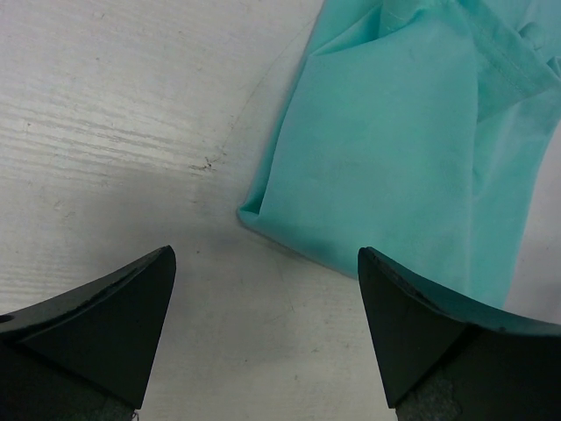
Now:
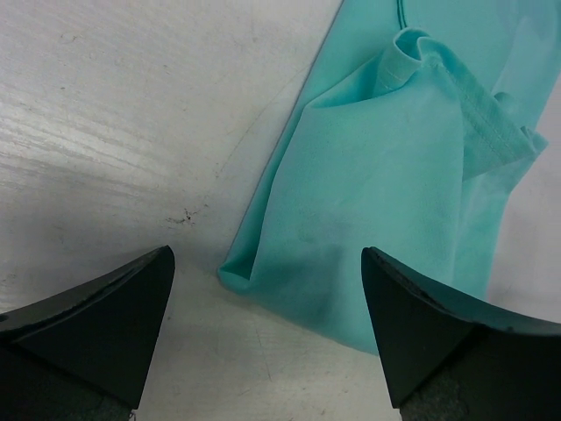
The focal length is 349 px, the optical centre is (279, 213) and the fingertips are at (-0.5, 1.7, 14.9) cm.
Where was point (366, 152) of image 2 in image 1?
[370, 93]
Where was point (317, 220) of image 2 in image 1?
[323, 160]
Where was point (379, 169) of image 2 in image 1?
[384, 109]
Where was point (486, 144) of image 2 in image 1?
[504, 77]
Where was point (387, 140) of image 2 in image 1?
[392, 80]
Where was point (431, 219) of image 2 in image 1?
[444, 157]
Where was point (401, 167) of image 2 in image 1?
[409, 107]
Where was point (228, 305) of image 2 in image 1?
[250, 242]
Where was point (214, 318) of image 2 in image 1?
[237, 254]
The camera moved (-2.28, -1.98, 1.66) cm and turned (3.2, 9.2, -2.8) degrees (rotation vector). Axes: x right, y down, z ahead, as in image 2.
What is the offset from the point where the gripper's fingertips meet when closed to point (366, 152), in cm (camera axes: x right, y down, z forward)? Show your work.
Match in image 1: (370, 93)
Lens distortion: small
With the camera's turn undone = (370, 93) rotated by (-3.2, -9.2, 2.8) degrees = (316, 121)
Shift in x = 316 − 366 = -50 px
Pixels from centre = 316 − 279 = 37 px
Depth = (focal length × move right − pixels from centre × move ahead) / shift = (349 × (-2.28) − 37 × 1.66) / (-50) = (-795.72 − 61.42) / (-50) = -857.14 / (-50) = 17.1 cm
Right of the camera = (x − centre x) × depth / focal length = (366 − 279) × 17.1 / 349 = 4.3 cm
Down from the camera = (y − centre y) × depth / focal length = (152 − 213) × 17.1 / 349 = -3.0 cm
From the fingertips = (right, down, depth) − fingertips = (4.3, -3.0, 17.1) − (-0.5, 1.7, 14.9) = (4.8, -4.7, 2.2) cm
Between the fingers? no
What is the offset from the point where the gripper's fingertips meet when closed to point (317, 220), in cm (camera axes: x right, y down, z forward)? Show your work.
Match in image 1: (323, 160)
Lens distortion: small
With the camera's turn undone = (323, 160) rotated by (-3.2, -9.2, 2.8) degrees = (269, 181)
Shift in x = 269 − 317 = -48 px
Pixels from centre = 269 − 279 = -10 px
Depth = (focal length × move right − pixels from centre × move ahead) / shift = (349 × (-2.28) − (-10) × 1.66) / (-48) = (-795.72 − (-16.6)) / (-48) = -779.12 / (-48) = 16.2 cm
Right of the camera = (x − centre x) × depth / focal length = (317 − 279) × 16.2 / 349 = 1.8 cm
Down from the camera = (y − centre y) × depth / focal length = (220 − 213) × 16.2 / 349 = 0.3 cm
From the fingertips = (right, down, depth) − fingertips = (1.8, 0.3, 16.2) − (-0.5, 1.7, 14.9) = (2.3, -1.4, 1.3) cm
Between the fingers? no
